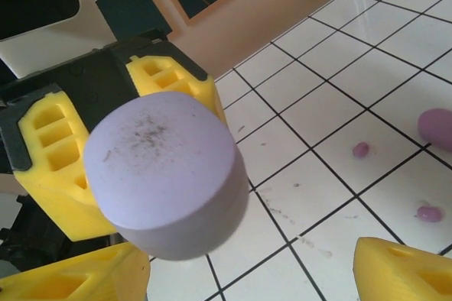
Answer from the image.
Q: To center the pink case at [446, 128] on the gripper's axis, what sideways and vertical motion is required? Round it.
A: 23 cm right, then 6 cm down
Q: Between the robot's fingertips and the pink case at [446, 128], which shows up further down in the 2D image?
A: the robot's fingertips
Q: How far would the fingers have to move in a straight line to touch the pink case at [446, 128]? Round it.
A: around 34 cm
